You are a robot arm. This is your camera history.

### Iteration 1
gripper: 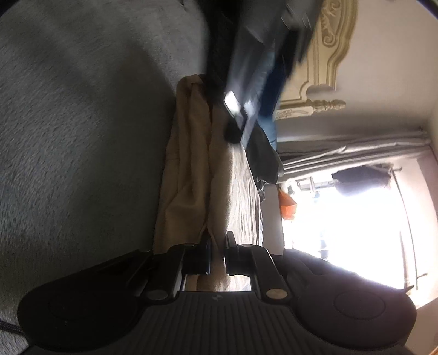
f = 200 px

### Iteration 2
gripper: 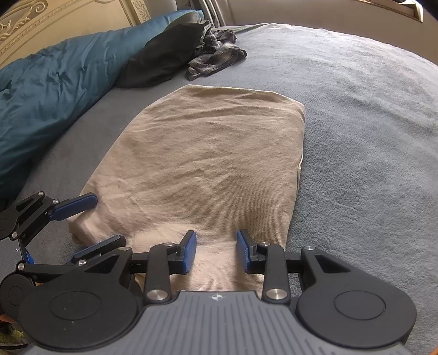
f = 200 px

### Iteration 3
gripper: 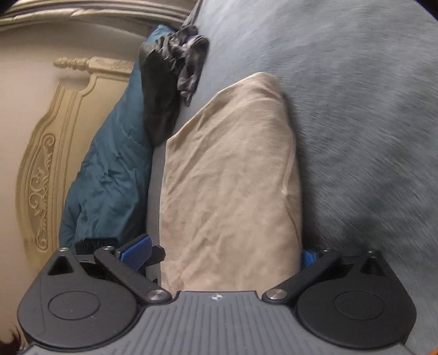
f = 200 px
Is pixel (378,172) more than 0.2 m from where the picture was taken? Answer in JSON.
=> {"estimate": false}
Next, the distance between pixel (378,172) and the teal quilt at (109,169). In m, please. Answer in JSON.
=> {"estimate_m": 0.77}
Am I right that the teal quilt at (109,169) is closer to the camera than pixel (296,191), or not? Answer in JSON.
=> {"estimate": false}
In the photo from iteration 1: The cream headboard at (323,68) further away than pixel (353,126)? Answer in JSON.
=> {"estimate": false}
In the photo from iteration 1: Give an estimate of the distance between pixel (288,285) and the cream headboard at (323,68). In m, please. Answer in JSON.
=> {"estimate_m": 1.47}
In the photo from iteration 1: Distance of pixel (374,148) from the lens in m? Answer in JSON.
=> {"estimate_m": 1.48}
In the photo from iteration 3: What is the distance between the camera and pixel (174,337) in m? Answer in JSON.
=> {"estimate_m": 0.04}
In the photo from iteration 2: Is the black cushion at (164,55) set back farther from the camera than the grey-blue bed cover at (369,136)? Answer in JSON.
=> {"estimate": true}
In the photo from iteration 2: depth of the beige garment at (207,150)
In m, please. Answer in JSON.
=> {"estimate_m": 0.20}
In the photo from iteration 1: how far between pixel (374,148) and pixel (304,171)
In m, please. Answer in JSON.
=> {"estimate_m": 0.79}
